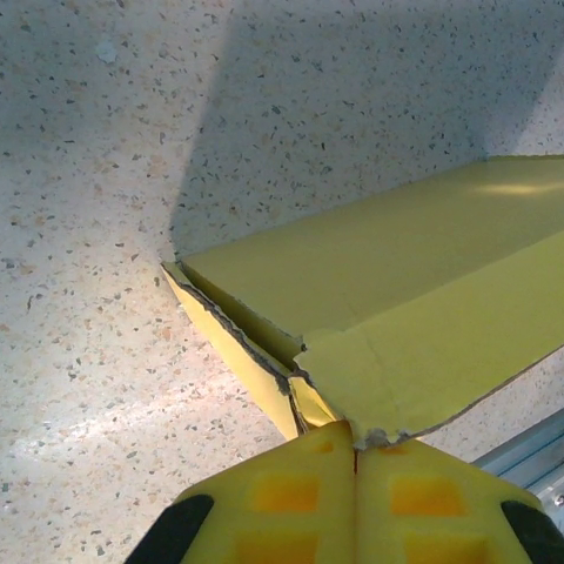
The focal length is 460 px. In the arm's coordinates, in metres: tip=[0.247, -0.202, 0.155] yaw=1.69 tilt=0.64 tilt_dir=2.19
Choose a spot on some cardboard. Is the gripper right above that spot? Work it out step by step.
Cardboard: pixel (380, 311)
Where the gripper would land: (294, 397)
Gap right in the picture ≈ 0.017 m
Gap up in the picture ≈ 0.023 m
Picture right, in the arm's axes = (cos(yaw), sin(yaw)) = (cos(1.69), sin(1.69)) = (-0.119, 0.993)
Picture up, in the arm's axes = (-sin(yaw), cos(yaw)) = (-0.993, -0.119)
Move = gap right × picture right + gap up × picture up = 0.017 × (-0.119, 0.993) + 0.023 × (-0.993, -0.119) = (-0.025, 0.014) m
Target = tip + move = (0.247, -0.202) + (-0.025, 0.014) = (0.222, -0.188) m
Distance to move = √((-0.025)² + 0.014²) = 0.029 m
Lined up (within 0.02 m)? 0.029 ≥ 0.02, so no
